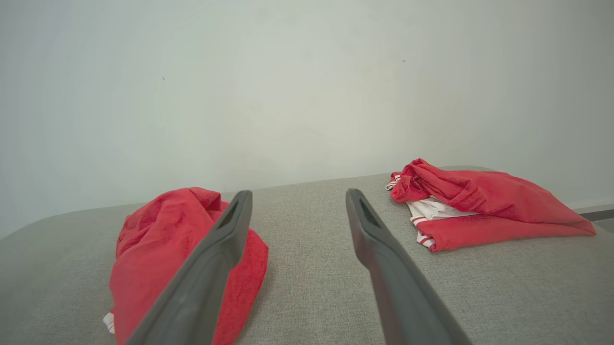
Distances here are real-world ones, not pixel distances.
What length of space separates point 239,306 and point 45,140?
83.5 centimetres

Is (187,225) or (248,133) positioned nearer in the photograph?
(187,225)

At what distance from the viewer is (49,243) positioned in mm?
385

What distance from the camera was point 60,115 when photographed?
604mm

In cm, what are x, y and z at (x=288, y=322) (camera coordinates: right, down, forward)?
(-1.5, 13.4, 20.7)

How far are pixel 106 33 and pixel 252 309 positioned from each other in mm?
689

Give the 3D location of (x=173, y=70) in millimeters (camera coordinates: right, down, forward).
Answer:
(-316, -239, 556)

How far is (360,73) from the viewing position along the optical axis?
549 mm

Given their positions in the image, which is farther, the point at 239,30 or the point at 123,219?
the point at 239,30

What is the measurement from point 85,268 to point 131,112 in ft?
1.43

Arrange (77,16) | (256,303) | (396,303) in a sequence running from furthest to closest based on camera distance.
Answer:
(77,16)
(256,303)
(396,303)

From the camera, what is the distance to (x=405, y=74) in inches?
21.55

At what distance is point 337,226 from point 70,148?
78.8cm

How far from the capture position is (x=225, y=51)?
539 mm

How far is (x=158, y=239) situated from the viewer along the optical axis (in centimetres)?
19.4

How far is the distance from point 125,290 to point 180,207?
0.240 ft

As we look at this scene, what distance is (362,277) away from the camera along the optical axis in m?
0.24

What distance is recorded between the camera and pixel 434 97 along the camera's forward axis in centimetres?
56.5

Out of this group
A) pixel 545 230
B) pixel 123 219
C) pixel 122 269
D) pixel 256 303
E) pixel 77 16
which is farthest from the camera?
pixel 77 16

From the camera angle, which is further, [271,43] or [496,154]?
[496,154]

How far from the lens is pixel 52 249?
1.183 feet

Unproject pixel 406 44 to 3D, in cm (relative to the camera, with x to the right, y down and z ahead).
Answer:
(22.6, -28.5, 52.4)

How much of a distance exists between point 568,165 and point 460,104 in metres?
0.38
